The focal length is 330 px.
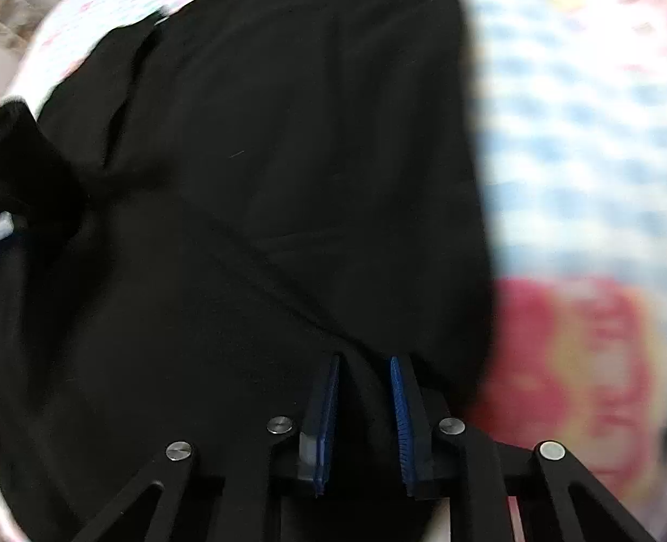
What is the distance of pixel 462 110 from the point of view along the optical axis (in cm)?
15.1

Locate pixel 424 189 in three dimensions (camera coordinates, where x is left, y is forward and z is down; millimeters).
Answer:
(-42, 148, -38)

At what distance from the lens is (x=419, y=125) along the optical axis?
15.2cm

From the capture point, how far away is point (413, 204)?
0.483 ft

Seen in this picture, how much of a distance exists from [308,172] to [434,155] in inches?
2.42

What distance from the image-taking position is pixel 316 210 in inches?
6.10

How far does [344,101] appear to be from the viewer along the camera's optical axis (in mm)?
164

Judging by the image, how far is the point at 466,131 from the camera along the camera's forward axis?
0.15 metres

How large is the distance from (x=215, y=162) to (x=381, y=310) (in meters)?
0.12

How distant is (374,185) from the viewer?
15.1 cm

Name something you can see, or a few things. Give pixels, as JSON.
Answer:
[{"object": "blue-checked sheet", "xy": [607, 153]}]

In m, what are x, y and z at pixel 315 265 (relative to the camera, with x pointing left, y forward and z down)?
(0.008, 0.151, -0.002)

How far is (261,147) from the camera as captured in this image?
0.17 m
